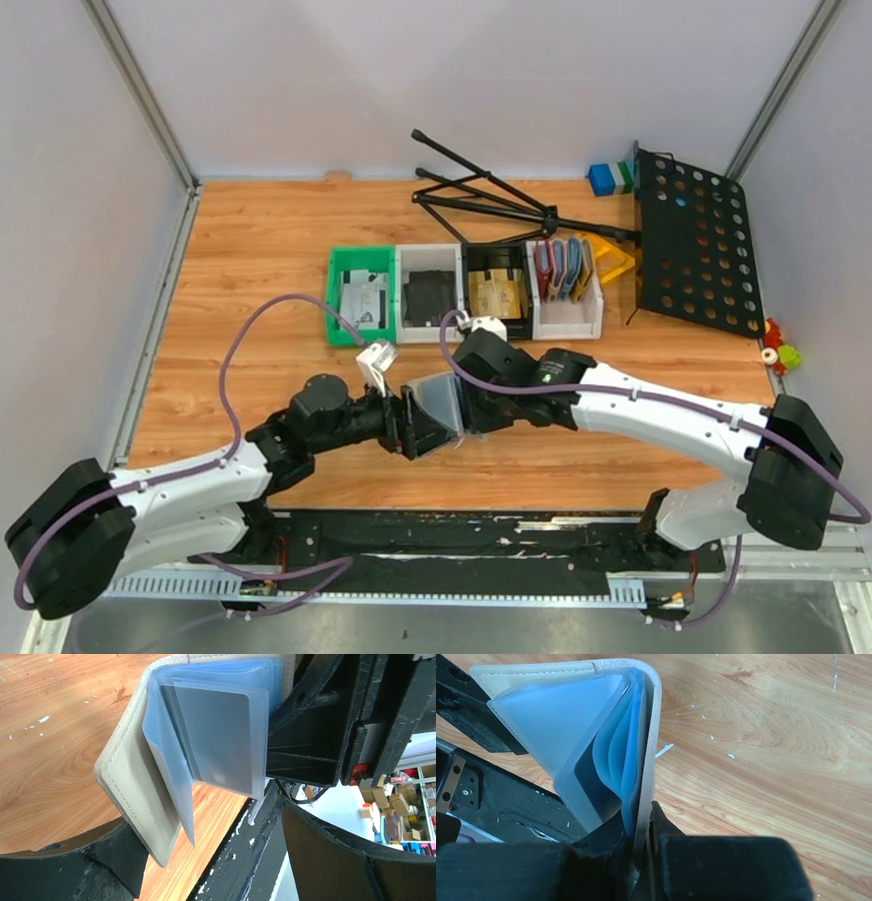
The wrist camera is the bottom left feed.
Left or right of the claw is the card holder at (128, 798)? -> left
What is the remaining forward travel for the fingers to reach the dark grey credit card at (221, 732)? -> 0.011 m
